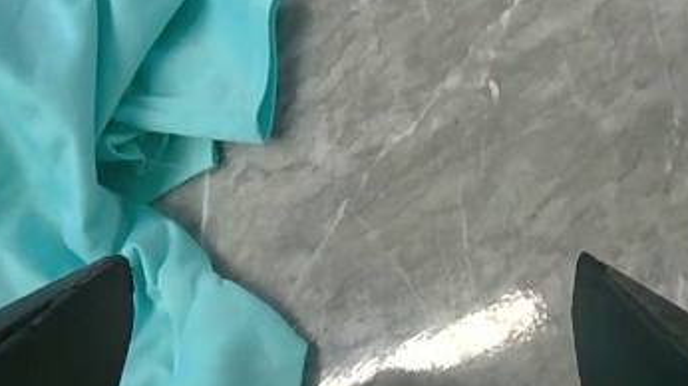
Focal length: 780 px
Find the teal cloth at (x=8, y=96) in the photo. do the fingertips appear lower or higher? lower
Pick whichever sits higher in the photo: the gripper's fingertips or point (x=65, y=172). point (x=65, y=172)
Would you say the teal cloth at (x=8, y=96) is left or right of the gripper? left
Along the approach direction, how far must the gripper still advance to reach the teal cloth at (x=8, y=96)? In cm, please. 18.8
